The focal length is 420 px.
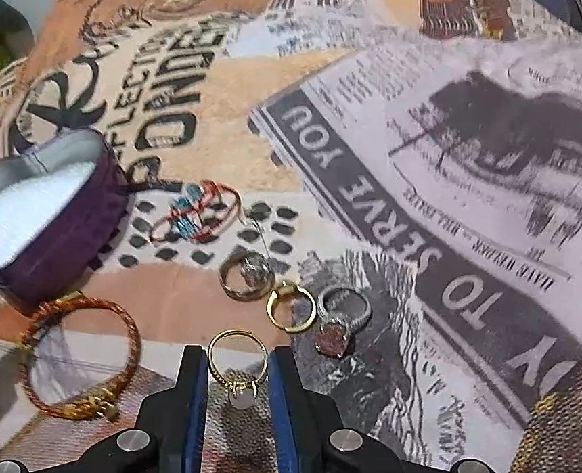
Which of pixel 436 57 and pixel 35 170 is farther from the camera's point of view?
pixel 436 57

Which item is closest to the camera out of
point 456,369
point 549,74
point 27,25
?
point 456,369

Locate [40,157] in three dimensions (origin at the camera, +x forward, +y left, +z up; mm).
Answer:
(207, 143, 48)

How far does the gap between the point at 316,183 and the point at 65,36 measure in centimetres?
55.6

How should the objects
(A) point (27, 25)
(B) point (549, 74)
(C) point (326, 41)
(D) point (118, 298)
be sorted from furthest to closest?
(A) point (27, 25)
(C) point (326, 41)
(B) point (549, 74)
(D) point (118, 298)

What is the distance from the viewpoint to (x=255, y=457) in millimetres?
125

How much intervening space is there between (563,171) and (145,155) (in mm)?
216

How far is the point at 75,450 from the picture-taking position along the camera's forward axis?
0.124m

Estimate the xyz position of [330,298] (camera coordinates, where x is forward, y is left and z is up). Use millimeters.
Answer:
(166, -16, -24)

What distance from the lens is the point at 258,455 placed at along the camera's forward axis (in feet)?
0.413

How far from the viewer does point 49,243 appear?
6.40 inches

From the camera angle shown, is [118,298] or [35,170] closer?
[118,298]

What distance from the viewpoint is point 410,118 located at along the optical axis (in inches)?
8.51

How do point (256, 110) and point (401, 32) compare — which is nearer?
point (256, 110)

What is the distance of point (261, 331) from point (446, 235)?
0.085 metres

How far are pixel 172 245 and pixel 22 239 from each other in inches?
2.95

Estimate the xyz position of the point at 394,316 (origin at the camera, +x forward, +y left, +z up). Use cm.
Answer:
(15.0, -3.9, -2.9)

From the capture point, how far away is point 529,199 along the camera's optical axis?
0.486ft

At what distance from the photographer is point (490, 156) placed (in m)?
0.189

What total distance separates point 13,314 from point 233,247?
115 millimetres

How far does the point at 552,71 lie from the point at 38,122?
36.1cm

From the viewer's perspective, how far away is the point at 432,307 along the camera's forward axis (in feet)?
0.465

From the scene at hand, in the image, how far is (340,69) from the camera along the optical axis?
9.34 inches
